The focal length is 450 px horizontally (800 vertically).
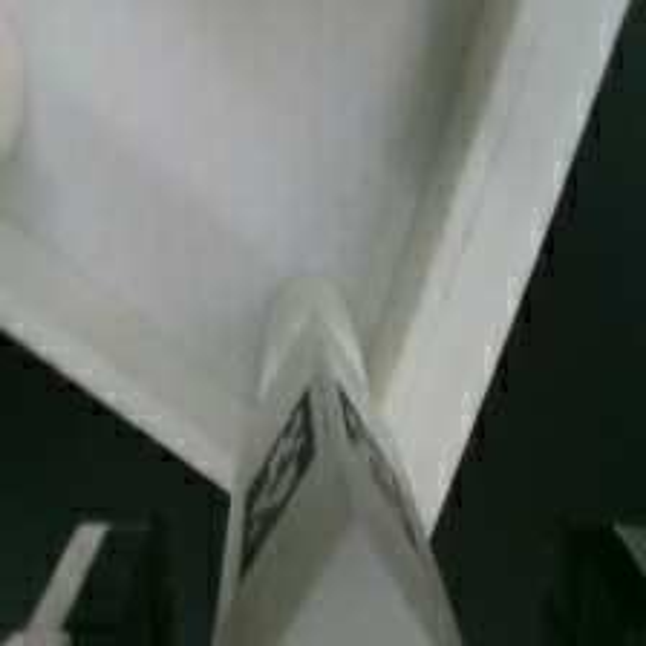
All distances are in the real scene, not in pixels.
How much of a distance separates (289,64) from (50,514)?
0.12 metres

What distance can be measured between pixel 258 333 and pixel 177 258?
0.03 m

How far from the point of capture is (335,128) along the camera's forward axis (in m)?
0.15

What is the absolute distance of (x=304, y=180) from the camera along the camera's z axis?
0.495ft

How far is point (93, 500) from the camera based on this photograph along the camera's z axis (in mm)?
165

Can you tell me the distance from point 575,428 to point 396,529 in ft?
0.43

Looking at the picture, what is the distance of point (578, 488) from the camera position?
0.18 meters

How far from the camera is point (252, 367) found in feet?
0.53

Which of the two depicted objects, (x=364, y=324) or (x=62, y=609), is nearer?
(x=62, y=609)

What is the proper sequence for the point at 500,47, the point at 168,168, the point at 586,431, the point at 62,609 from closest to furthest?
1. the point at 62,609
2. the point at 500,47
3. the point at 168,168
4. the point at 586,431

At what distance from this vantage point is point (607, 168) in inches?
6.28

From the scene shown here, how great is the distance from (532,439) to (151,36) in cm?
15.6

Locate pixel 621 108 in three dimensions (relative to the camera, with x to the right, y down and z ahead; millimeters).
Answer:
(100, -40, 156)

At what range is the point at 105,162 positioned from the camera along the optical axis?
14.4 cm

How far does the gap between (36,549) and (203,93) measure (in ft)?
0.37

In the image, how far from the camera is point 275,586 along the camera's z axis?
7.0 centimetres

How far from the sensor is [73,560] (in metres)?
0.07

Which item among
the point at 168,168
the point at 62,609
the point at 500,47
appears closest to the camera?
the point at 62,609

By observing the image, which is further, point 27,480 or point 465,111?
point 27,480

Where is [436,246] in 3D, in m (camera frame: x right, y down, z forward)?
(0.032, -0.012, 0.132)

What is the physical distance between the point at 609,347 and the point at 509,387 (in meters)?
0.04

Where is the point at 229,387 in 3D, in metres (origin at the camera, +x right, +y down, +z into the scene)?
(-0.035, 0.014, 0.161)

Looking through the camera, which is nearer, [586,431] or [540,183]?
[540,183]
